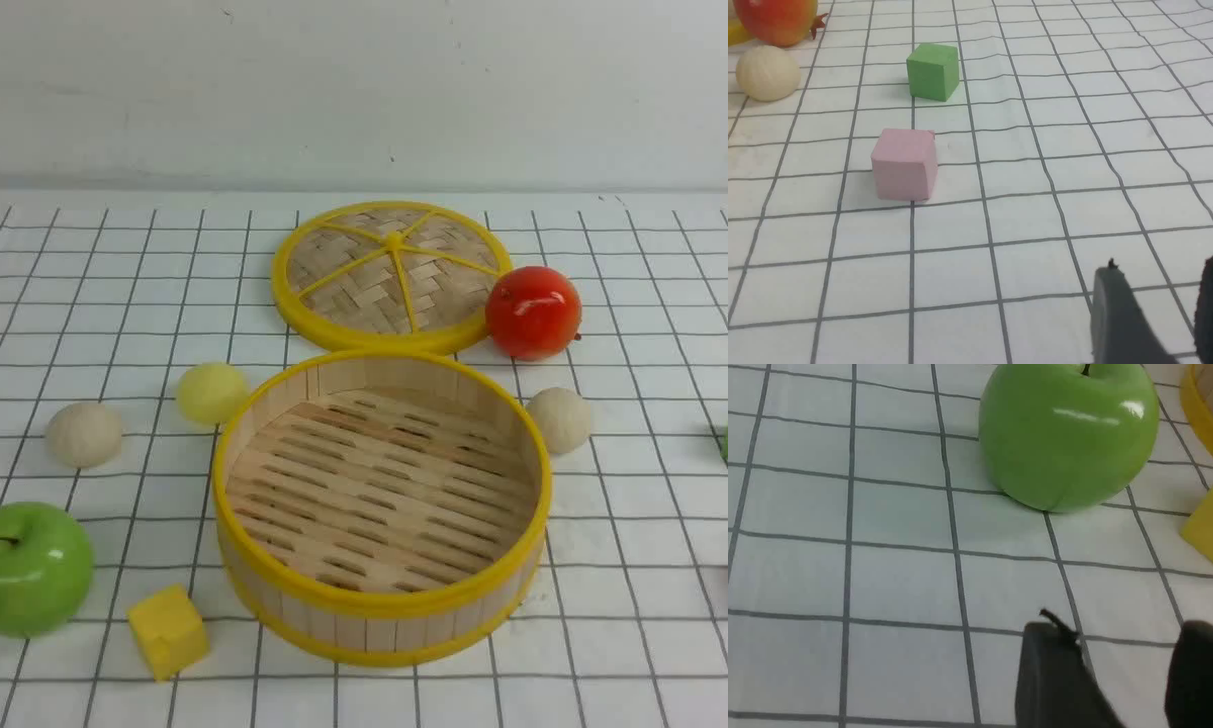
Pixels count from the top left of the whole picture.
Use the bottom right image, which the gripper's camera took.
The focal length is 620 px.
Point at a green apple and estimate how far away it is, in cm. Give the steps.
Position in the image: (1067, 422)
Edge pixels: (982, 393), (1148, 459)
Span in the image = √((1148 - 982)² + (459 - 393)²) = 179 px
Real span ≈ 7.8 cm
Distance from the camera = focal length · real span / span in the image = 620 · 7.8 / 179 = 27.0 cm
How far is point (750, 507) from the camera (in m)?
0.28
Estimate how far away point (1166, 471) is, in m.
0.34
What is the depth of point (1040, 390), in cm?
26.3
